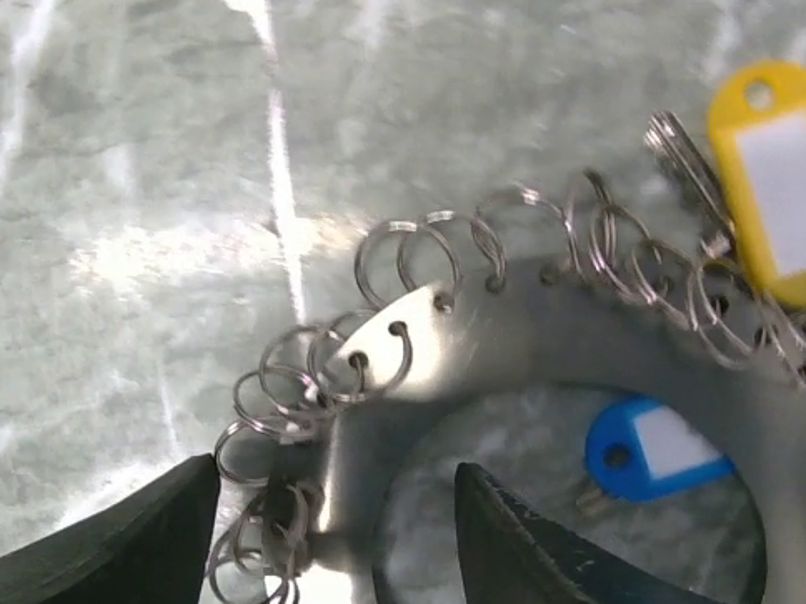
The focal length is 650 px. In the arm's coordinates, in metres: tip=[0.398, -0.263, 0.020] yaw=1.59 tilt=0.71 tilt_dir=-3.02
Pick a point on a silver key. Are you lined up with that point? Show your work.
Silver key: pixel (675, 150)
Going straight down, the gripper lands at: (338, 464)
Gap right in the image ≈ 0.069 m
Gap up in the image ≈ 0.071 m
Image right, in the arm's axes = (cos(yaw), sin(yaw)) = (cos(1.59), sin(1.59)) = (-0.019, 1.000)
Image up, in the arm's axes = (-sin(yaw), cos(yaw)) = (-1.000, -0.019)
Move = gap right * image right + gap up * image up = 0.069 * (-0.019, 1.000) + 0.071 * (-1.000, -0.019) = (-0.072, 0.068) m
Goal = tip + move = (0.398, -0.263) + (-0.072, 0.068) = (0.326, -0.195) m
Distance to move = sqrt((-0.072)^2 + 0.068^2) = 0.099 m
Lined up (within 0.02 m)? 0.099 >= 0.02, so no
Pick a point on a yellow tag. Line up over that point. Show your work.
Yellow tag: pixel (790, 192)
Going straight down, the gripper lands at: (338, 464)
Gap right in the image ≈ 0.090 m
Gap up in the image ≈ 0.062 m
Image right, in the arm's axes = (cos(yaw), sin(yaw)) = (cos(1.59), sin(1.59)) = (-0.019, 1.000)
Image up, in the arm's axes = (-sin(yaw), cos(yaw)) = (-1.000, -0.019)
Move = gap right * image right + gap up * image up = 0.090 * (-0.019, 1.000) + 0.062 * (-1.000, -0.019) = (-0.064, 0.089) m
Goal = tip + move = (0.398, -0.263) + (-0.064, 0.089) = (0.334, -0.174) m
Distance to move = sqrt((-0.064)^2 + 0.089^2) = 0.110 m
Lined up before the move (within 0.02 m)? 0.110 >= 0.02, so no
